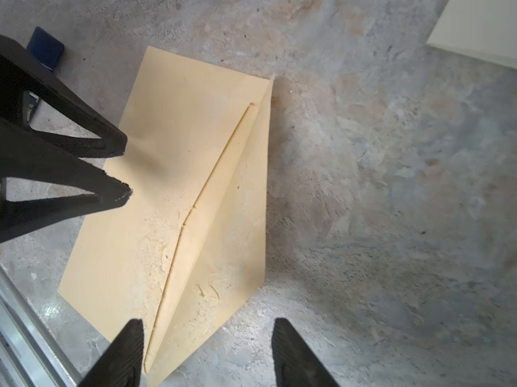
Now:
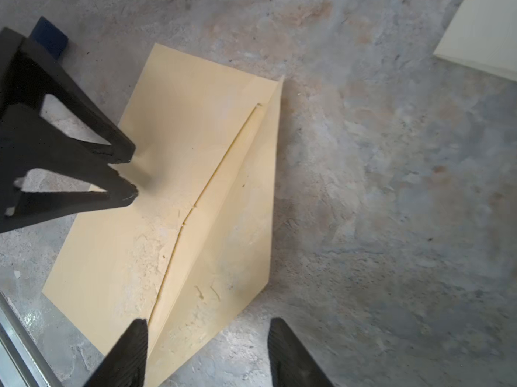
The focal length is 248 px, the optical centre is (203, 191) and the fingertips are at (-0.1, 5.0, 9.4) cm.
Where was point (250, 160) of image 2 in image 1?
[244, 161]
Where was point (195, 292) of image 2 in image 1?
[197, 290]
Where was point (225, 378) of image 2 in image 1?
[229, 368]
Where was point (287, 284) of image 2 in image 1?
[284, 279]
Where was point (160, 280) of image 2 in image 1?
[164, 279]
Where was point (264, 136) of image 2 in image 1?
[257, 135]
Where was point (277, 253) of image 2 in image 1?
[274, 250]
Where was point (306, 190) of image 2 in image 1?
[300, 188]
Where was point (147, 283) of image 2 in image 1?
[153, 282]
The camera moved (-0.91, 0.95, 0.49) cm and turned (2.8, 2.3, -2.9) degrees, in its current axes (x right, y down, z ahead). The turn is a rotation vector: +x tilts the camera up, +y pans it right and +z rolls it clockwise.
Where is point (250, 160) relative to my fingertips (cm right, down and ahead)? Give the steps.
Match in image 1: (244, 161)
Lens distortion: small
Corrected for the turn = (244, 161) rotated by (-2.8, -2.3, 2.9) degrees = (235, 175)
Shift in x = 235 - 250 = -15 px
Pixels from centre = 235 - 203 = 32 px
Depth = (focal length × move right - pixels from centre × move ahead) / shift = (248 × (-0.91) - 32 × 0.49) / (-15) = (-225.68 - 15.68) / (-15) = -241.36 / (-15) = 16.1 cm
Right of the camera = (x - centre x) × depth / focal length = (250 - 203) × 16.1 / 248 = 3.1 cm
Down from the camera = (y - centre y) × depth / focal length = (160 - 191) × 16.1 / 248 = -2.0 cm
From the fingertips = (right, down, depth) - fingertips = (3.1, -2.0, 16.1) - (-0.1, 5.0, 9.4) = (3.2, -7.0, 6.7) cm
Is that point where the fingertips would close? no
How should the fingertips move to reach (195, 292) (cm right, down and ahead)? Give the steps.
Match in image 1: (197, 290)
Lens distortion: small
Corrected for the turn = (197, 290) rotated by (-2.8, -2.3, 2.9) degrees = (181, 304)
Shift in x = 181 - 195 = -14 px
Pixels from centre = 181 - 203 = -22 px
Depth = (focal length × move right - pixels from centre × move ahead) / shift = (248 × (-0.91) - (-22) × 0.49) / (-14) = (-225.68 - (-10.78)) / (-14) = -214.9 / (-14) = 15.3 cm
Right of the camera ≈ -0.4 cm
Down from the camera ≈ 5.8 cm
From the fingertips = (right, down, depth) - fingertips = (-0.4, 5.8, 15.3) - (-0.1, 5.0, 9.4) = (-0.3, 0.8, 5.9) cm
Is that point where the fingertips would close? no
